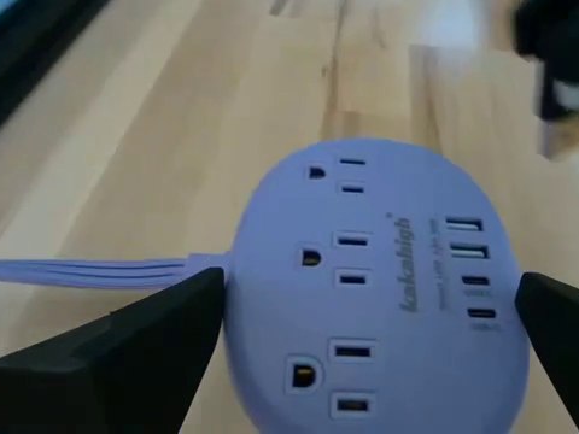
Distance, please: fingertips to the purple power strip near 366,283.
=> 0.3 centimetres
